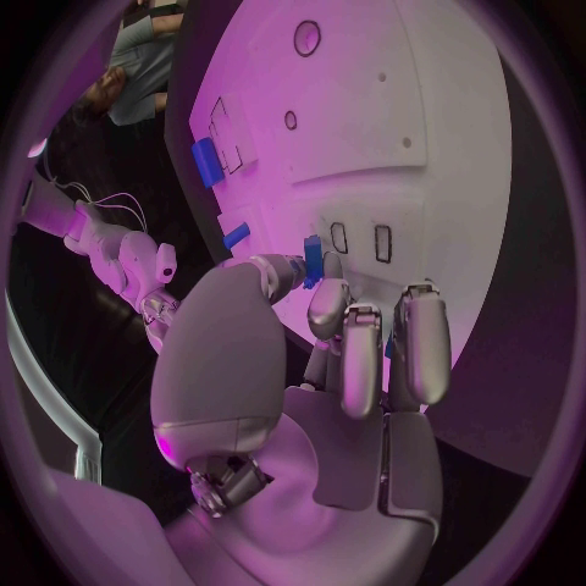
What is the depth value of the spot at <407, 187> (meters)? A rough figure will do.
Approximately 0.08 meters.
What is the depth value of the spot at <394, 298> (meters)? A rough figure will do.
Approximately 0.13 meters.
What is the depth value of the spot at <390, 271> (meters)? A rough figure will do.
Approximately 0.11 meters.
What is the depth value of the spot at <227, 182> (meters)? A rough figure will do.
Approximately 0.21 meters.
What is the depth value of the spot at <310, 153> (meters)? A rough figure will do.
Approximately 0.11 meters.
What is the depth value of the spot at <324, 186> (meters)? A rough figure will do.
Approximately 0.12 meters.
